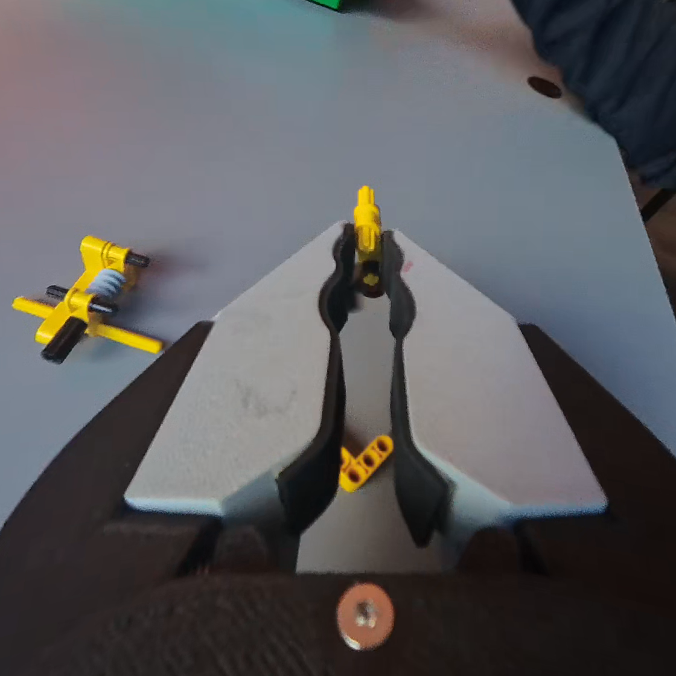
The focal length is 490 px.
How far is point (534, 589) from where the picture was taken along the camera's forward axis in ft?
0.179

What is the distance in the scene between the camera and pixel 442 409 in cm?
7.8

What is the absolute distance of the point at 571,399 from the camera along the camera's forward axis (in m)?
0.079

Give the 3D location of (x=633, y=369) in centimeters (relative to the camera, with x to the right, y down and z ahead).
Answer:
(15.6, 1.6, 24.9)

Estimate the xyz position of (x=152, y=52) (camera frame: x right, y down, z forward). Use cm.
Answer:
(-11.9, -18.6, 30.1)

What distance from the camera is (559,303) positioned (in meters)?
0.263

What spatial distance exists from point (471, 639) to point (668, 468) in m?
0.039

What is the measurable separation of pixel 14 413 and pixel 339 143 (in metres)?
0.219

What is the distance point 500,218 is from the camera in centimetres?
29.2

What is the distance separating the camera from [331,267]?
0.363ft

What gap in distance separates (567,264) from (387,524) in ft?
0.626

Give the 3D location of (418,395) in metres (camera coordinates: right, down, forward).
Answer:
(0.014, 0.009, 0.081)

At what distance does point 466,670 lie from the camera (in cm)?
5.0

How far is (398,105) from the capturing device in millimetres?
335

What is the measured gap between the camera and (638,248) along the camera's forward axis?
30.7 cm
